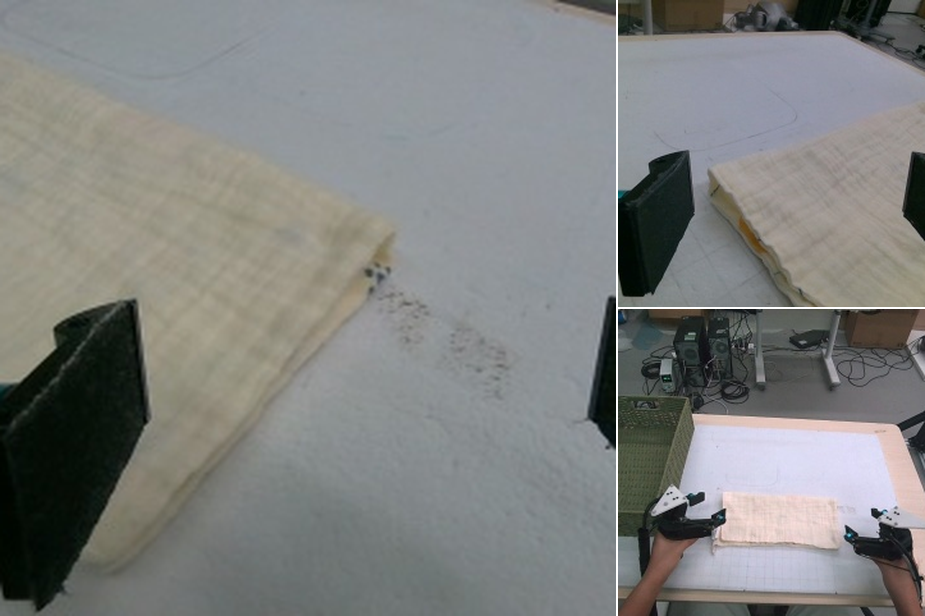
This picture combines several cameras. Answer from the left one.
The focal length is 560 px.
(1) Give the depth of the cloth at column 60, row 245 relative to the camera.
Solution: 20.5 cm
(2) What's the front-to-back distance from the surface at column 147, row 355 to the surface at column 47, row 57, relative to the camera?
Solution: 12.5 cm
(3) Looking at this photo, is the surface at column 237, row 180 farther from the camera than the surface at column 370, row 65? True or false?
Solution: false
